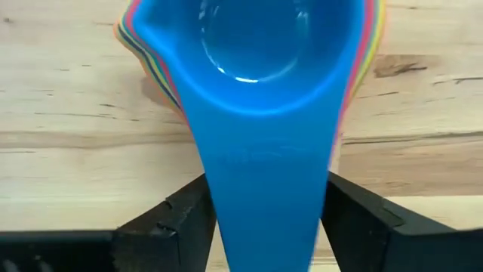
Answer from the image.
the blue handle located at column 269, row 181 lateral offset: left 0.3cm
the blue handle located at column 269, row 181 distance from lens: 7.6cm
